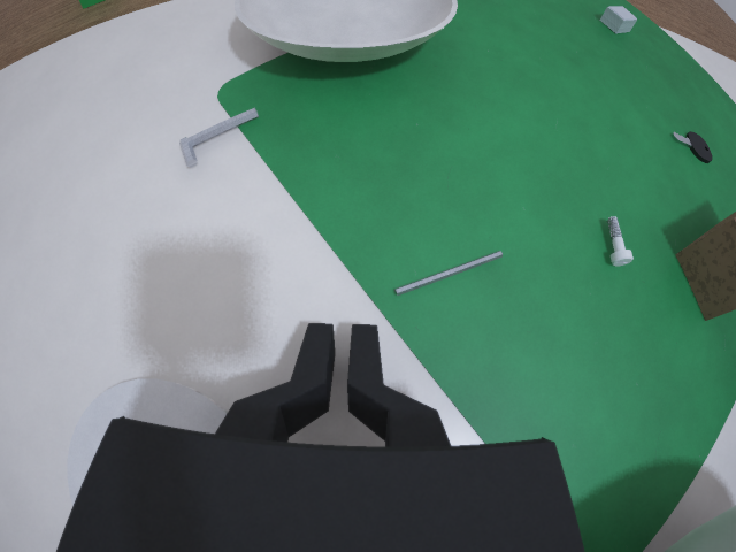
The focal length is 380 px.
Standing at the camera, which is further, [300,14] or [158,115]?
[300,14]

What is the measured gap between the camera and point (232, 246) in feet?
0.501

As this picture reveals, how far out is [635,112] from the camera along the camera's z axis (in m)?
0.201

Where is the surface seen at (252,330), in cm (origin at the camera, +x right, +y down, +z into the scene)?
(-4.5, 2.1, 14.2)

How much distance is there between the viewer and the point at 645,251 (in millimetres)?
163

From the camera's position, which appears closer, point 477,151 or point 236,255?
point 236,255

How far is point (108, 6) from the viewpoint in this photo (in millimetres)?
1228

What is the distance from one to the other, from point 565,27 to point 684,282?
0.219 meters

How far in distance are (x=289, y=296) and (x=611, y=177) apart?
183 mm

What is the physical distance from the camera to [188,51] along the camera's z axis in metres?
0.197

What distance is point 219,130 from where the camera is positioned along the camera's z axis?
0.168 metres

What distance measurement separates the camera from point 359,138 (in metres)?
0.173

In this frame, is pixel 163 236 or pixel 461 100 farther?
pixel 461 100

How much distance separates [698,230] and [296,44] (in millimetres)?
256

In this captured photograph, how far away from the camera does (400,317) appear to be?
0.476ft

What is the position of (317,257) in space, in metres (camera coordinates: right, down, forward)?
(-0.020, -0.008, 0.153)

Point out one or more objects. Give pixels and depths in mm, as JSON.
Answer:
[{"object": "hex key", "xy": [212, 133], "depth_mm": 167}, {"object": "bolt", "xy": [618, 244], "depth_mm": 154}, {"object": "block", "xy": [618, 20], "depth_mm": 227}, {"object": "bowl", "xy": [345, 25], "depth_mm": 201}]

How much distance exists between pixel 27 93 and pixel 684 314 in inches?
18.80
